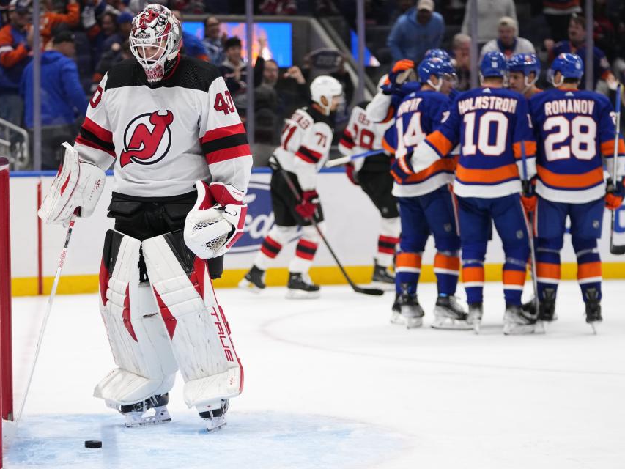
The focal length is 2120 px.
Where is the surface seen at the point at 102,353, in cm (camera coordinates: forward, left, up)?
(967, 96, -54)

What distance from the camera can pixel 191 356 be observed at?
6374 mm

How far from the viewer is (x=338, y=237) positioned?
15.3 m

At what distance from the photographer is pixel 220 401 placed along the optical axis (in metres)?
6.38

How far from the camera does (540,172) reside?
10.4 m

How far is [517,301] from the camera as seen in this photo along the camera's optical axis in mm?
10533

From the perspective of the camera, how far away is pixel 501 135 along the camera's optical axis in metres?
10.2

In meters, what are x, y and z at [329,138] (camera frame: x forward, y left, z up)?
(13.84, -0.11, 0.62)

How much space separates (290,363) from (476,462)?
3.45 meters

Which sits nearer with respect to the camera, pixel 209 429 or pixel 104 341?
pixel 209 429

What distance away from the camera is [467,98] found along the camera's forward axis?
1038 cm

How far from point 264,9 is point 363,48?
0.79m

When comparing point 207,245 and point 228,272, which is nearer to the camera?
point 207,245

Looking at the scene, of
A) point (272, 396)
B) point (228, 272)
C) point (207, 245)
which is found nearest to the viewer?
point (207, 245)

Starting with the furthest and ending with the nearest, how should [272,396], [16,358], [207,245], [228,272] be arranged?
[228,272]
[16,358]
[272,396]
[207,245]

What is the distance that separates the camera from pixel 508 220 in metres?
10.3

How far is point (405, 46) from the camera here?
16314mm

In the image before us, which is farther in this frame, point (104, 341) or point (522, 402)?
point (104, 341)

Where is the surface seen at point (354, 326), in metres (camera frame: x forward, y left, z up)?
(11.38, -0.22, -0.49)

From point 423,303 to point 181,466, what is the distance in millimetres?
7739

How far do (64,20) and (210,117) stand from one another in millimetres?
8760

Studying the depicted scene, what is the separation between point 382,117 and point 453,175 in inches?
46.9

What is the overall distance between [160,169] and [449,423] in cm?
120
